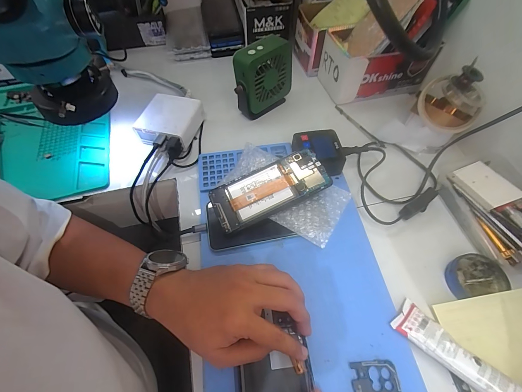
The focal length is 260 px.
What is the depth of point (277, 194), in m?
0.35
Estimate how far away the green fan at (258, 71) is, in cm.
44.8
